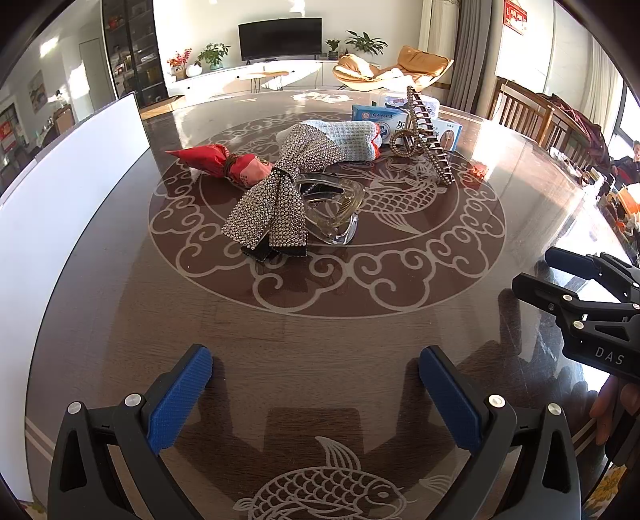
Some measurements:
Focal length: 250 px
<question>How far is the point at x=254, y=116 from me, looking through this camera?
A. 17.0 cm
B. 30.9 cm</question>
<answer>B. 30.9 cm</answer>
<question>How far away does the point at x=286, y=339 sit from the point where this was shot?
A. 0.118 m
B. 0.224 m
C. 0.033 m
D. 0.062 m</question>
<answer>A. 0.118 m</answer>
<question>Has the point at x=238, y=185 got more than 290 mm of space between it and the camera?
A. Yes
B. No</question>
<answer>B. No</answer>
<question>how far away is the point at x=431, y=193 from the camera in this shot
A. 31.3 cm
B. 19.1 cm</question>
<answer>B. 19.1 cm</answer>
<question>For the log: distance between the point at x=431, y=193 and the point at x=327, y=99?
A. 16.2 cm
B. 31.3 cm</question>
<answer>B. 31.3 cm</answer>
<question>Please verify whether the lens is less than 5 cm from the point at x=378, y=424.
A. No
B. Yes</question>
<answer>A. No</answer>
